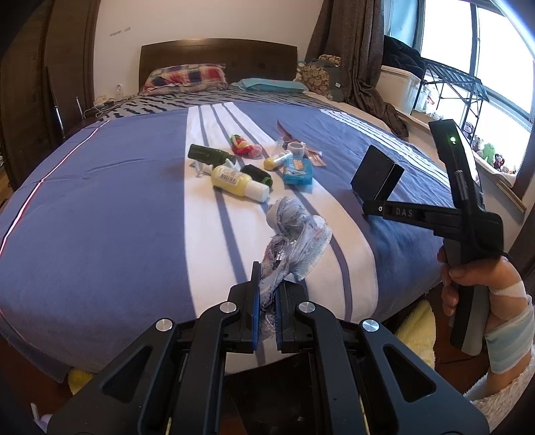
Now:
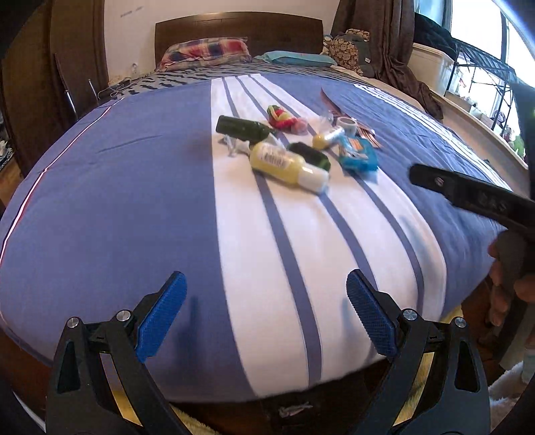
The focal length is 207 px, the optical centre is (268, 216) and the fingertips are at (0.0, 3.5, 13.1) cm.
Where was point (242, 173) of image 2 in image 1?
[205, 189]
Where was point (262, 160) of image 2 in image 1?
[219, 178]
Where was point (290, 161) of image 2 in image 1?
[239, 179]
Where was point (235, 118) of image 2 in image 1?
[202, 146]
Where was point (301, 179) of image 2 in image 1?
[247, 192]
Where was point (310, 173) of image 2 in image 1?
[254, 188]
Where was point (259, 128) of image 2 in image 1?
[221, 154]
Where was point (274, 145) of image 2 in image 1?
[229, 167]
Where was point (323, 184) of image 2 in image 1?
[263, 196]
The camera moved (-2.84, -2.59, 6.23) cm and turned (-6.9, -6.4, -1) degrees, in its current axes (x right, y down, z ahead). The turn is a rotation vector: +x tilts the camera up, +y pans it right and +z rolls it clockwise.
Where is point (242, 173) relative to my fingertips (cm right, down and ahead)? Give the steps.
Same point in image 1: (205, 189)
Lens distortion: too large to triangulate
Depth ~ 21.7 cm
Right of the camera = (x - centre x) * depth / focal length = (242 - 268) * 21.7 / 207 = -2.7 cm
Down from the camera = (y - centre y) * depth / focal length = (173 - 216) * 21.7 / 207 = -4.5 cm
From the fingertips = (right, down, depth) - fingertips = (-2.7, -4.5, 21.7) - (0.0, 3.5, 13.1) = (-2.7, -8.0, 8.6) cm
Would the fingertips close on that exact spot? no
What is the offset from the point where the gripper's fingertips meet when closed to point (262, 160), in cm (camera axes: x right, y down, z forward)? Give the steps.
Same point in image 1: (219, 178)
Lens distortion: too large to triangulate
Depth ~ 20.3 cm
Right of the camera = (x - centre x) * depth / focal length = (262 - 268) * 20.3 / 207 = -0.6 cm
Down from the camera = (y - centre y) * depth / focal length = (160 - 216) * 20.3 / 207 = -5.5 cm
From the fingertips = (right, down, depth) - fingertips = (-0.6, -5.5, 20.3) - (0.0, 3.5, 13.1) = (-0.6, -9.0, 7.2) cm
Would the fingertips close on that exact spot? no
